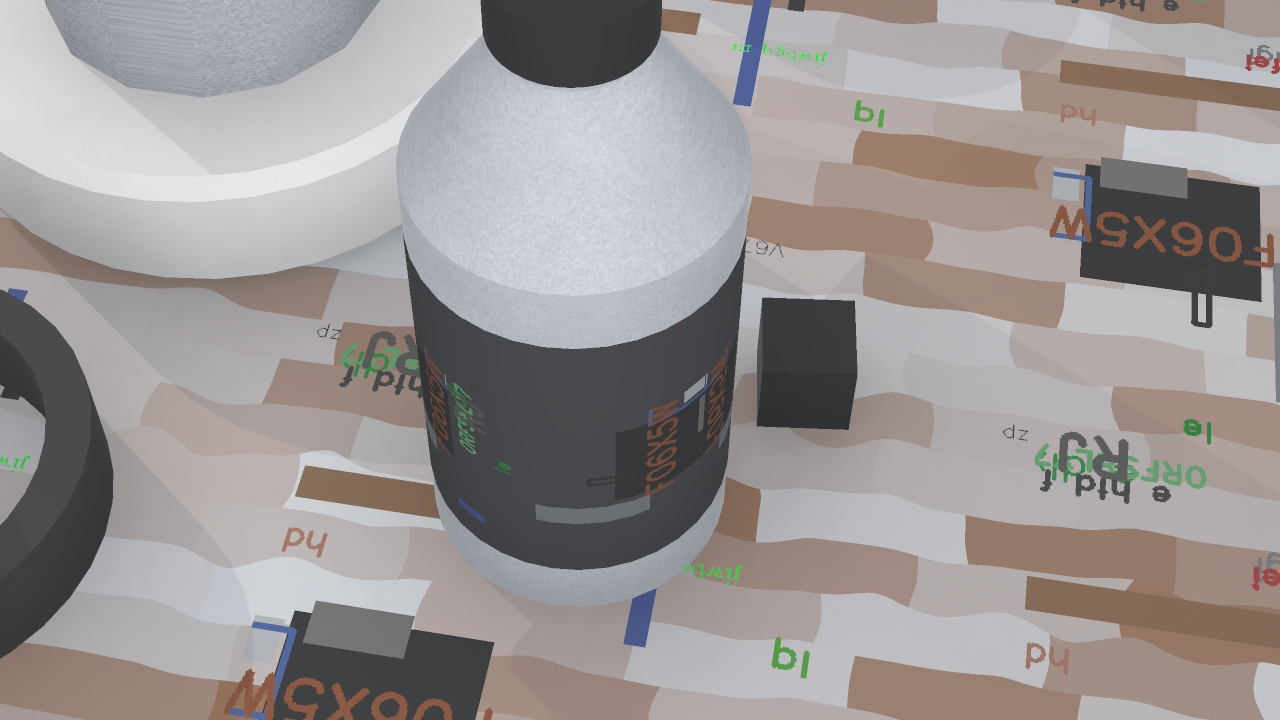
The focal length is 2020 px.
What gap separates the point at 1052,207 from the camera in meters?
0.497

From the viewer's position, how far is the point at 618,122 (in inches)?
13.20

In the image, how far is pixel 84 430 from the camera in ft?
1.388

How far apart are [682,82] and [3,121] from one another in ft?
0.629

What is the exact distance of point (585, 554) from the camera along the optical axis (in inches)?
16.14

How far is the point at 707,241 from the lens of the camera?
35.0cm

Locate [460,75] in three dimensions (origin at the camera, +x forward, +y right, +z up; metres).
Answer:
(0.348, -0.031, 0.049)

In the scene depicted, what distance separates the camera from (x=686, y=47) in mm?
529

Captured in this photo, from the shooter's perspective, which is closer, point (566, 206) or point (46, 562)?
point (566, 206)

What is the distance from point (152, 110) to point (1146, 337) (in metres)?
0.237

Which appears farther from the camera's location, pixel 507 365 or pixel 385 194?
pixel 385 194

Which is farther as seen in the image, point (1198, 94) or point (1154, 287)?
point (1198, 94)

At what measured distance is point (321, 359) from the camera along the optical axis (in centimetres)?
46.5

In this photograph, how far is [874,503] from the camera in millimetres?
443

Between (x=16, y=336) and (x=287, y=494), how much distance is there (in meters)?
0.068

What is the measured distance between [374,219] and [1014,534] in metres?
0.165

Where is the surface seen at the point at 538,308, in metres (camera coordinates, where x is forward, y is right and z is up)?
(0.347, -0.017, 0.009)
